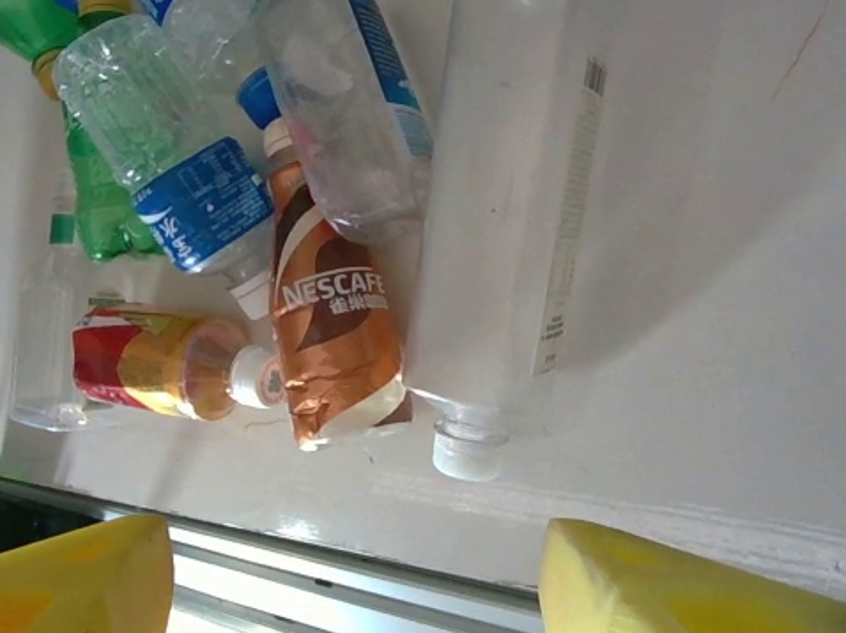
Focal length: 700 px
Hey, is the brown coffee bottle seen at (337, 320) within 0.14 metres of your fingertips right now? no
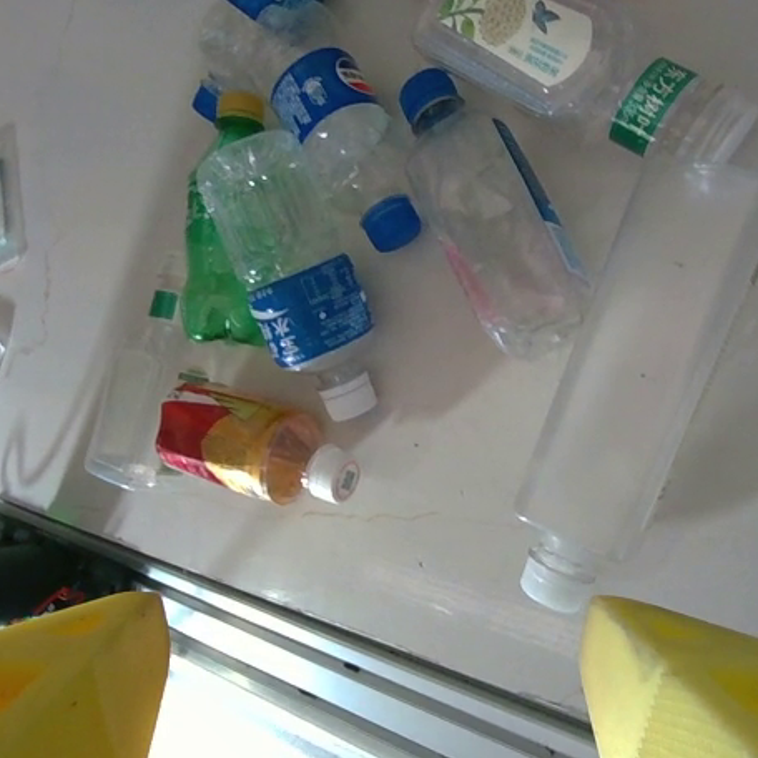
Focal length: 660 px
Hey, is the red-labelled bottle seen at (245, 451) within 0.2 metres of your fingertips right now? no
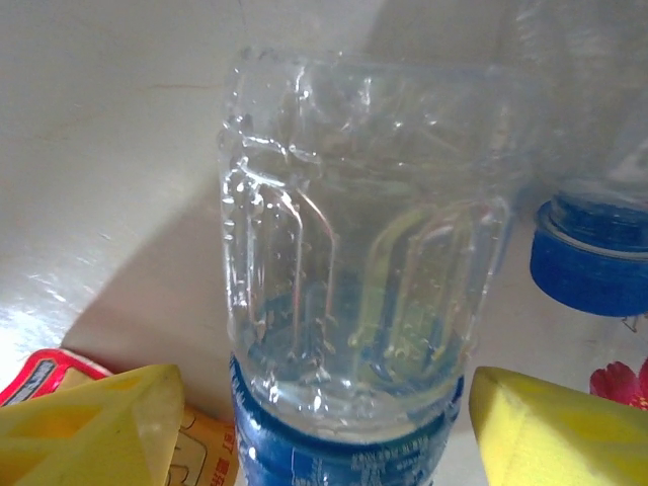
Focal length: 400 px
Hey, is the red-and-yellow bottle seen at (41, 380) within 0.06 metres of your fingertips right now? no
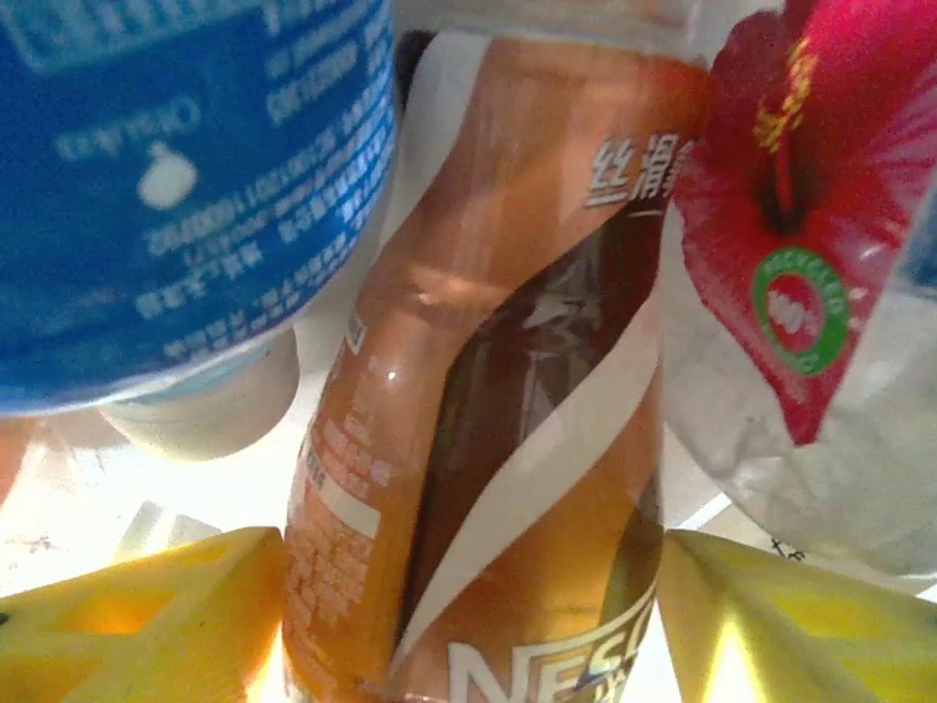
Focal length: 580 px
Hey, is the brown bottle seen at (483, 410) within 0.05 metres of your fingertips right now? yes
